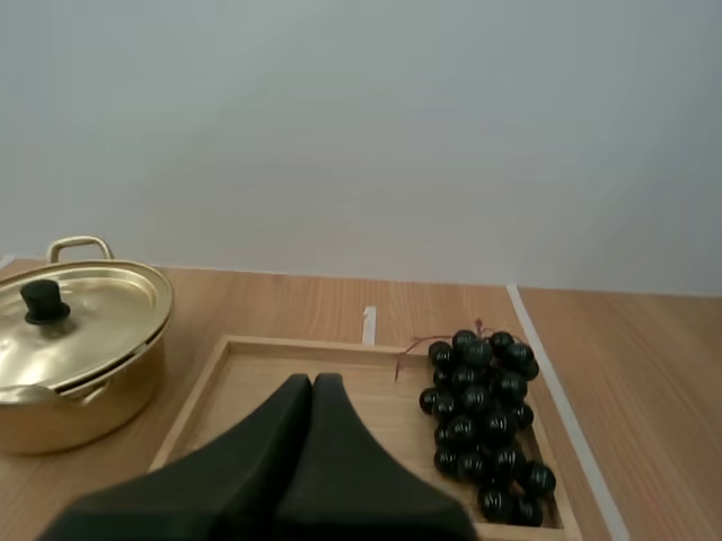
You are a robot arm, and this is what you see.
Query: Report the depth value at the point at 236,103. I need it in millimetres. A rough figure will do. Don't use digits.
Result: Four hundred twenty-seven millimetres
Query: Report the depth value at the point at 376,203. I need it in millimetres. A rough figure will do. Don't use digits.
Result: Four hundred seventy-seven millimetres
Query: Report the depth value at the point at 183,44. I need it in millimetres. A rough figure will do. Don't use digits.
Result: Four hundred two millimetres
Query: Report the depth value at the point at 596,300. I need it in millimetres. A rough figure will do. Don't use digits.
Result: Five hundred three millimetres
